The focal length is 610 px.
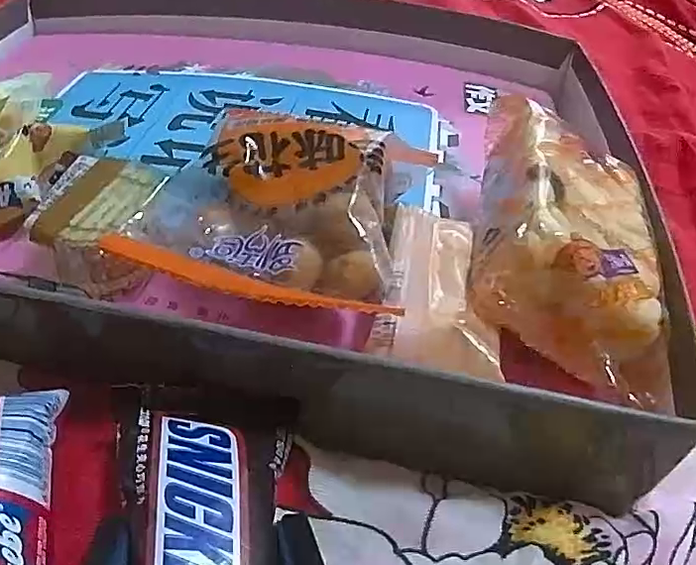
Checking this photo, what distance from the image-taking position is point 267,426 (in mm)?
124

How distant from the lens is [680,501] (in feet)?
0.420

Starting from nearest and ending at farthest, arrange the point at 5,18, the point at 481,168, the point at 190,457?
the point at 190,457 < the point at 481,168 < the point at 5,18

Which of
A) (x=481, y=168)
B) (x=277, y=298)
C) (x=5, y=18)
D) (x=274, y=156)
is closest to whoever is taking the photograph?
(x=277, y=298)

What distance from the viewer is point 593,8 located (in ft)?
1.242

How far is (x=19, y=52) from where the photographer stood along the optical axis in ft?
0.925

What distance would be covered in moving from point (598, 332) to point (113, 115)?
0.197 metres

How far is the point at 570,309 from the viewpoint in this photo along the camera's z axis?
134 mm

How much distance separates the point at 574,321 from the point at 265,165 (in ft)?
0.277

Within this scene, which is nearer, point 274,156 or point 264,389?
point 264,389

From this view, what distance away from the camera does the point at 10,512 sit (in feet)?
0.314

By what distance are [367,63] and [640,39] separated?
0.208m

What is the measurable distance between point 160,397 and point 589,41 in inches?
13.55

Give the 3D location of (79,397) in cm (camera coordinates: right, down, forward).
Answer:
(-6.2, 2.6, 12.9)

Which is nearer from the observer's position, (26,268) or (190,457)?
(190,457)

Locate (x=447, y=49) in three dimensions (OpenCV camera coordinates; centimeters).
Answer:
(5.3, -11.5, 28.4)

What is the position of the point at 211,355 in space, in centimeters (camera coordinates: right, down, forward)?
(-2.7, 1.5, 11.9)

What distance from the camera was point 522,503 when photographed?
0.128 meters

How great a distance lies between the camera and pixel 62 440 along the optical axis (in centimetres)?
12.2

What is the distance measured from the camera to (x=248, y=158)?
6.04 inches

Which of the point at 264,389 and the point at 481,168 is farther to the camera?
the point at 481,168

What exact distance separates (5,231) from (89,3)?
185 mm

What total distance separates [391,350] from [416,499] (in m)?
0.033
